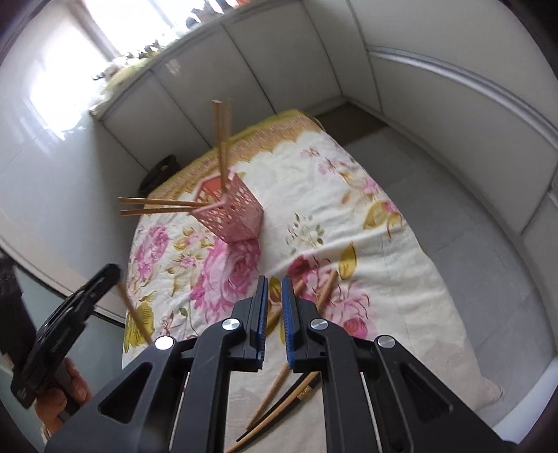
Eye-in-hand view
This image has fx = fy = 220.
1. The point at (x=326, y=137) and the point at (x=439, y=175): which one is nearer to the camera?
The point at (x=326, y=137)
2. The point at (x=344, y=74) and the point at (x=340, y=170): which one is nearer to the camera?
The point at (x=340, y=170)
3. The point at (x=435, y=127) and the point at (x=369, y=270): which one is nearer to the camera?
The point at (x=369, y=270)
4. does the point at (x=317, y=260) exceed 640 millimeters in distance from the camera
No
5. Can you measure the point at (x=369, y=270) to the point at (x=435, y=127)? Measure in mm.
About 589 millimeters
6. I'd like to know the distance between the point at (x=340, y=170) and the point at (x=317, y=260). Measure in mm.
About 174 millimeters
